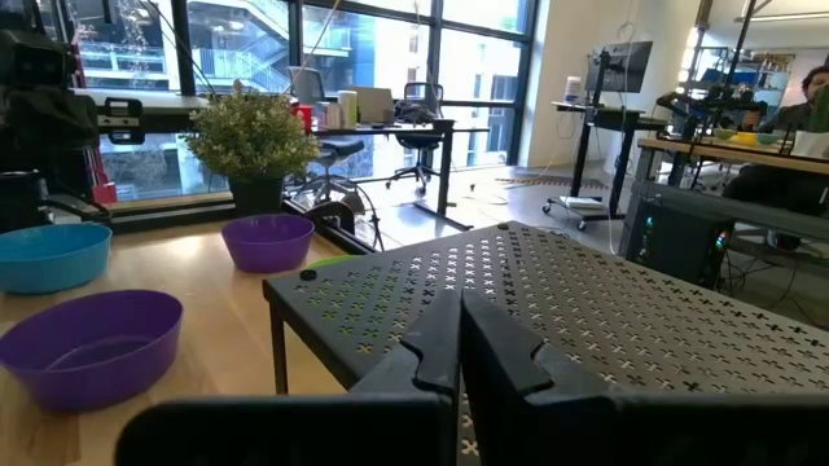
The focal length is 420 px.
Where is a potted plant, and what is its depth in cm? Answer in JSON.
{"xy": [253, 143], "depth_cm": 60.9}
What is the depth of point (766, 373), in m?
0.186
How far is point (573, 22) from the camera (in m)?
4.956
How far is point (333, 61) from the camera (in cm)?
368.0
